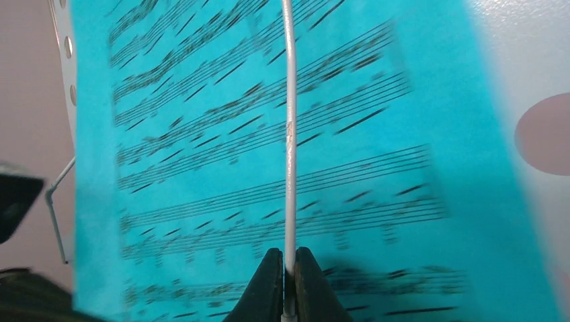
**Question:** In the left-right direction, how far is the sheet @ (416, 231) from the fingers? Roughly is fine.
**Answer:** 0.04 m right

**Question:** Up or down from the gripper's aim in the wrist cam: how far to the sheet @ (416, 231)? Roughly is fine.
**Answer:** 0.01 m up

